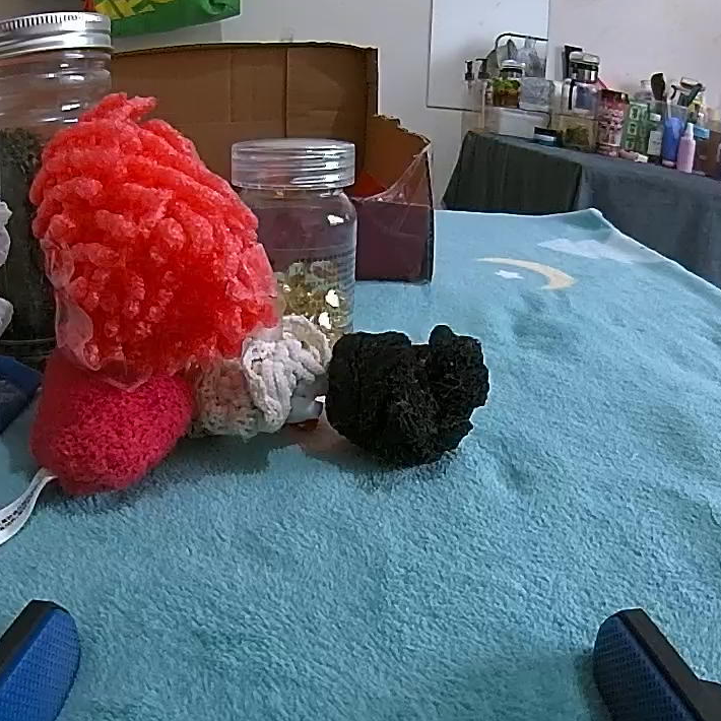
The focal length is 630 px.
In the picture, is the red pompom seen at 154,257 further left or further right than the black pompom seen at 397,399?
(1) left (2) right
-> 1
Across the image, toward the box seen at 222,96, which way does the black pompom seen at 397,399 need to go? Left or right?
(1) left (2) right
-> 1
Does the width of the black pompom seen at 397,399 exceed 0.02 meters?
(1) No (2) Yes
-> 2
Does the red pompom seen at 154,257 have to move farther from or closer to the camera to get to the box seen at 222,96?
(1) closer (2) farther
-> 2
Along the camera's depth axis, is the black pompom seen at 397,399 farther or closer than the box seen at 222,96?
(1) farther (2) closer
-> 2
